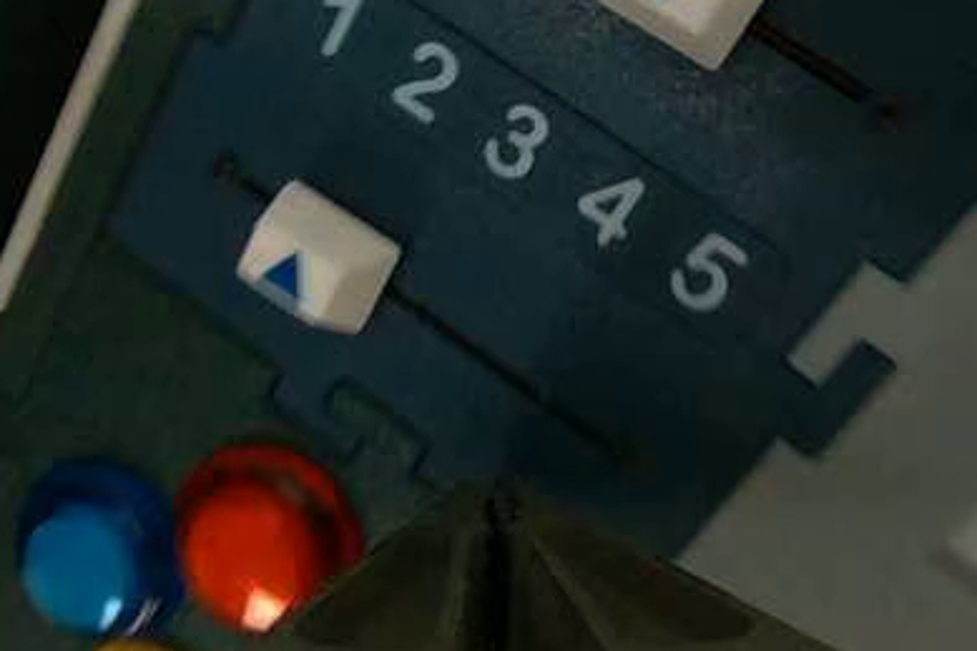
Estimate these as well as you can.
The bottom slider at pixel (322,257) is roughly 2.1 centimeters across.
